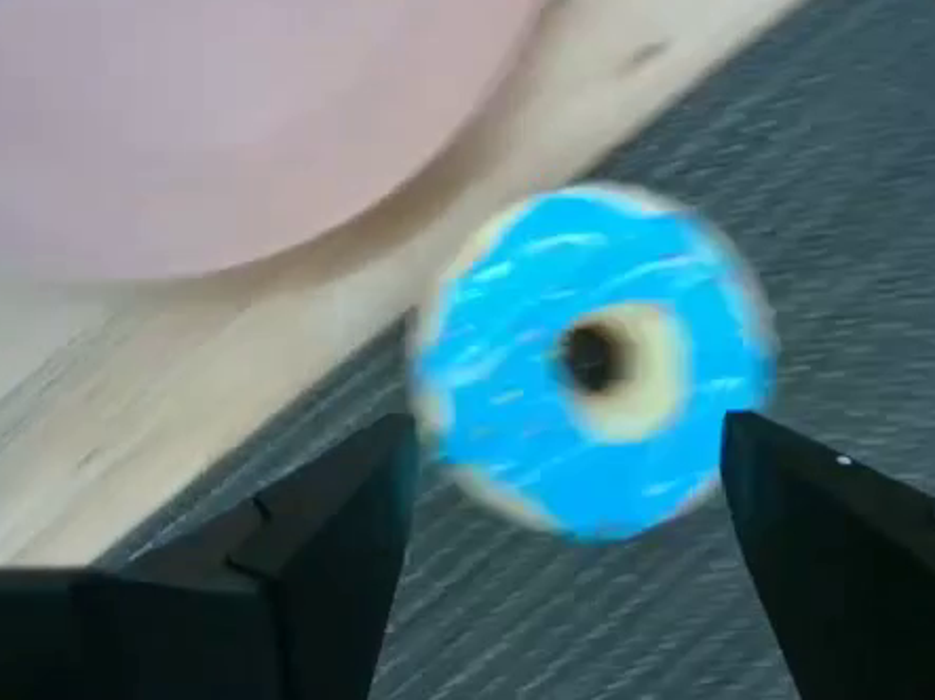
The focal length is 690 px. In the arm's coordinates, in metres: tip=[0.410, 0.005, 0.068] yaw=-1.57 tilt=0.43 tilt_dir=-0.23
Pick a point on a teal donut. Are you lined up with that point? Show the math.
Teal donut: pixel (592, 365)
Spot straight below the gripper: (538, 426)
Error right in the picture ≈ 0.013 m
Error up in the picture ≈ 0.013 m
Picture right, in the arm's axes = (cos(yaw), sin(yaw)) = (cos(-1.57), sin(-1.57)) = (0.001, -1.000)
Picture up, in the arm's axes = (-sin(yaw), cos(yaw)) = (1.000, 0.001)
Move = error right × picture right + error up × picture up = 0.013 × (0.001, -1.000) + 0.013 × (1.000, 0.001) = (0.013, -0.013) m
Goal = tip + move = (0.410, 0.005) + (0.013, -0.013) = (0.423, -0.008) m
Distance to move = √(0.013² + (-0.013)²) = 0.018 m
Lined up (within 0.02 m)? 0.018 < 0.02, so yes
